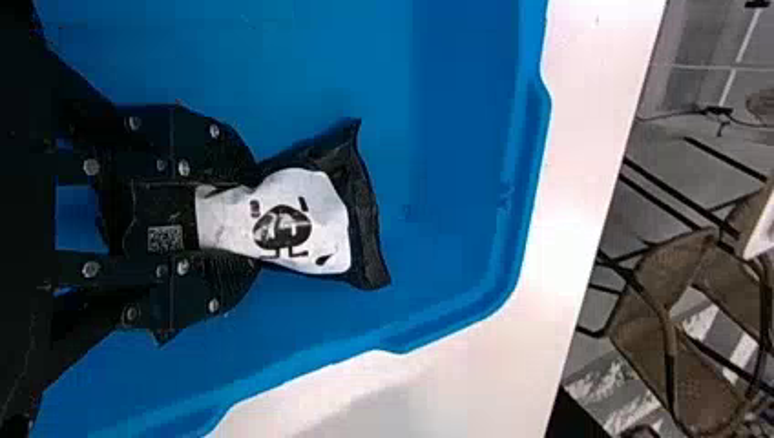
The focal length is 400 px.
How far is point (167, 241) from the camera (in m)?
0.140
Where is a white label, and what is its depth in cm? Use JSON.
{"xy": [314, 219], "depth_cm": 18.0}
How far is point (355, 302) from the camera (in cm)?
20.8
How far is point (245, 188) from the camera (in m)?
0.169
